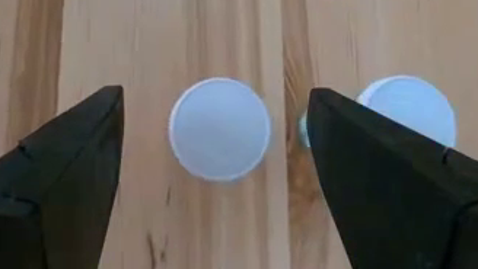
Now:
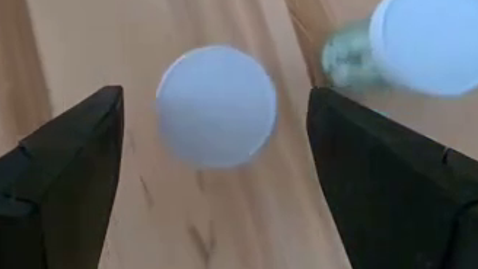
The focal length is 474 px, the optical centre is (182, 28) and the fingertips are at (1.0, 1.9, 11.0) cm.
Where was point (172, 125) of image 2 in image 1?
[181, 138]
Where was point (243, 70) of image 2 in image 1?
[248, 102]
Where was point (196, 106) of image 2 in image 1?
[205, 126]
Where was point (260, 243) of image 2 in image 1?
[202, 261]
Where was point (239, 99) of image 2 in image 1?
[241, 124]
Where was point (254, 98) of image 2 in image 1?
[254, 125]
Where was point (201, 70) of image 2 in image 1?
[218, 99]
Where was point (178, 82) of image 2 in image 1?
[196, 103]
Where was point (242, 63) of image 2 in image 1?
[248, 96]
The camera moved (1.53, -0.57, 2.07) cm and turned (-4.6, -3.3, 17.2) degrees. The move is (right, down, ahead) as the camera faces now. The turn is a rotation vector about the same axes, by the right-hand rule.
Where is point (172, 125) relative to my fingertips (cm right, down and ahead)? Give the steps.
Same point in image 1: (181, 138)
Lens distortion: small
Corrected for the turn = (181, 138) rotated by (4.6, 3.3, -17.2) degrees = (234, 91)
Disparity in x = 234 - 172 = 62 px
Pixels from centre = 234 - 182 = 52 px
Depth = (focal length * move right - pixels from centre * move ahead) / disparity = (474 * 1.53 - 52 * 2.07) / 62 = (725.22 - 107.64) / 62 = 617.58 / 62 = 10.0 cm
Right of the camera = (x - centre x) * depth / focal length = (172 - 182) * 10.0 / 474 = -0.2 cm
Down from the camera = (y - centre y) * depth / focal length = (125 - 28) * 10.0 / 474 = 2.0 cm
From the fingertips = (right, down, depth) - fingertips = (-0.2, 2.0, 10.0) - (1.0, 1.9, 11.0) = (-1.2, 0.1, -1.0) cm
Between the fingers? yes
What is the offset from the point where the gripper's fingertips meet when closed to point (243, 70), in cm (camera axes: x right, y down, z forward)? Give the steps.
Same point in image 1: (248, 102)
Lens distortion: small
Corrected for the turn = (248, 102) rotated by (4.6, 3.3, -17.2) degrees = (289, 38)
Disparity in x = 289 - 243 = 46 px
Pixels from centre = 289 - 182 = 107 px
Depth = (focal length * move right - pixels from centre * move ahead) / disparity = (474 * 1.53 - 107 * 2.07) / 46 = (725.22 - 221.49) / 46 = 503.73 / 46 = 11.0 cm
Right of the camera = (x - centre x) * depth / focal length = (243 - 182) * 11.0 / 474 = 1.4 cm
Down from the camera = (y - centre y) * depth / focal length = (70 - 28) * 11.0 / 474 = 1.0 cm
From the fingertips = (right, down, depth) - fingertips = (1.4, 1.0, 11.0) - (1.0, 1.9, 11.0) = (0.4, -0.9, 0.0) cm
Between the fingers? yes
